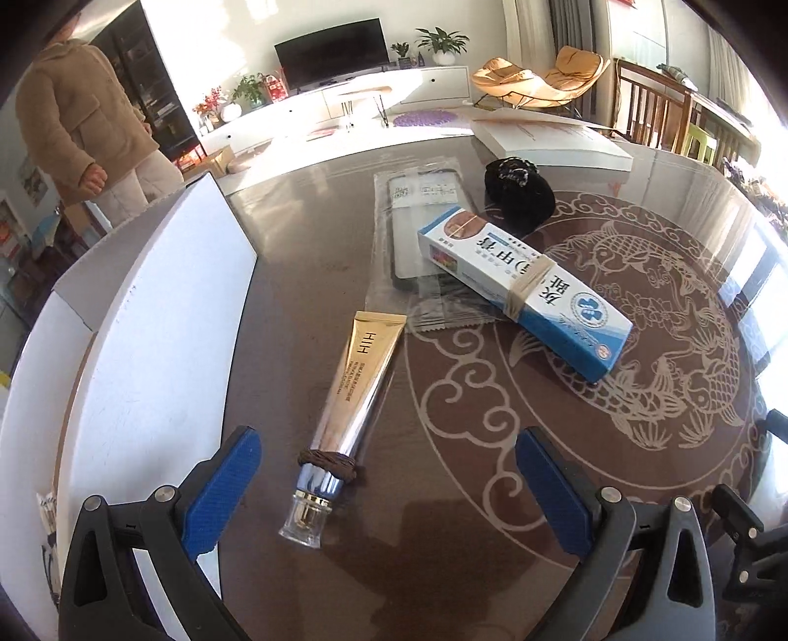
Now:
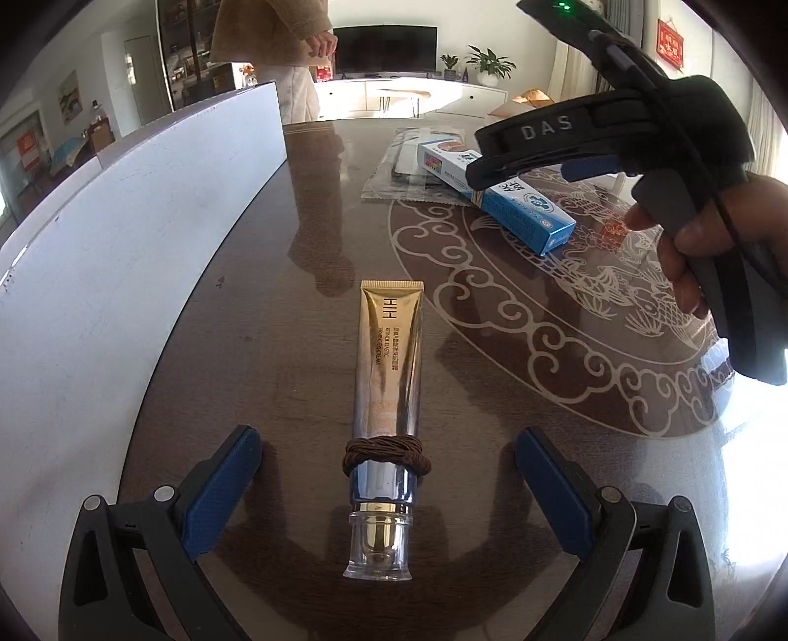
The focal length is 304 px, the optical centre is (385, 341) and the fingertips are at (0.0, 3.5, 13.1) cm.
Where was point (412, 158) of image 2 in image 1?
[412, 244]
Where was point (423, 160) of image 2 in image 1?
[429, 253]
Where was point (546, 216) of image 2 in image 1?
[601, 337]
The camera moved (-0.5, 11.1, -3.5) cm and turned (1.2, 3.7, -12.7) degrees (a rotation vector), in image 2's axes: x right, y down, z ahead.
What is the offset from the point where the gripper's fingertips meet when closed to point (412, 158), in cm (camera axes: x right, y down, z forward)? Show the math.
In image 1: (412, 244)
Lens distortion: too large to triangulate
Estimated depth ≈ 25.8 cm
Right of the camera ≈ 2.6 cm
Down from the camera ≈ -17.9 cm
From the fingertips = (right, down, depth) - fingertips = (2.6, -17.9, 25.8) - (0.0, 3.5, 13.1) = (2.6, -21.4, 12.7) cm
Between the fingers? no
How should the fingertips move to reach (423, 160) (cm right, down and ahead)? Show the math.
In image 1: (429, 253)
Lens distortion: too large to triangulate
Estimated depth ≈ 23.1 cm
Right of the camera ≈ 3.3 cm
Down from the camera ≈ -15.8 cm
From the fingertips = (right, down, depth) - fingertips = (3.3, -15.8, 23.1) - (0.0, 3.5, 13.1) = (3.3, -19.3, 10.0) cm
Between the fingers? no
